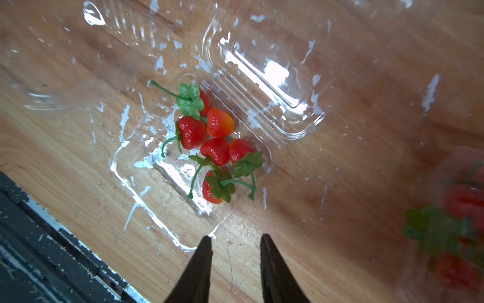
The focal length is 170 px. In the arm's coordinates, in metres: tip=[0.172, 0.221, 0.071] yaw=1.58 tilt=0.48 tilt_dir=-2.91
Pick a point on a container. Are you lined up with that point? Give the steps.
Container: at (422, 287)
Going straight down, the gripper lands at: (246, 208)
Gap right in the picture ≈ 0.147 m
Gap up in the picture ≈ -0.055 m
Picture right, in the arm's axes = (cos(yaw), sin(yaw)) = (cos(1.58), sin(1.58)) = (-0.009, 1.000)
Picture up, in the arm's axes = (-sin(yaw), cos(yaw)) = (-1.000, -0.009)
Move = gap right * picture right + gap up * picture up = 0.147 * (-0.009, 1.000) + (-0.055) * (-1.000, -0.009) = (0.054, 0.147) m
Target = tip + move = (0.172, 0.221) + (0.054, 0.147) = (0.226, 0.368) m
Length of the move = sqrt(0.054^2 + 0.147^2) = 0.157 m
Lined up (within 0.02 m)? 0.157 >= 0.02, so no
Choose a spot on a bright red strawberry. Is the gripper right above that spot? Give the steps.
Bright red strawberry: at (220, 125)
Going straight down, the gripper lands at: (246, 208)
Gap right in the picture ≈ -0.019 m
Gap up in the picture ≈ 0.068 m
Picture right, in the arm's axes = (cos(yaw), sin(yaw)) = (cos(1.58), sin(1.58)) = (-0.009, 1.000)
Picture up, in the arm's axes = (-sin(yaw), cos(yaw)) = (-1.000, -0.009)
Move = gap right * picture right + gap up * picture up = -0.019 * (-0.009, 1.000) + 0.068 * (-1.000, -0.009) = (-0.068, -0.020) m
Target = tip + move = (0.172, 0.221) + (-0.068, -0.020) = (0.104, 0.201) m
Length of the move = sqrt((-0.068)^2 + (-0.020)^2) = 0.071 m
Lined up (within 0.02 m)? 0.071 >= 0.02, so no
